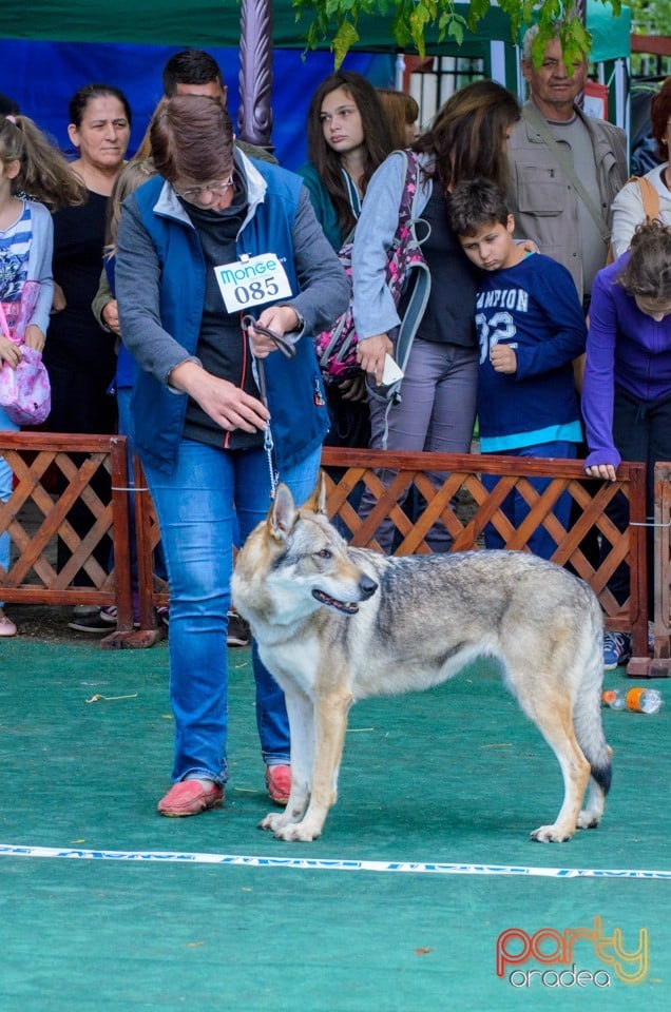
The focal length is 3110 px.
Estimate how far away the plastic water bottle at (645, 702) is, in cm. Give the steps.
Edge pixels: (624, 701), (662, 701)
Physical span ≈ 15.4 cm
Span in pixels = 662 - 624 = 38 px
Depth = focal length × physical span / span in pixels = 3110 × 15.4 / 38 = 1260.4 cm
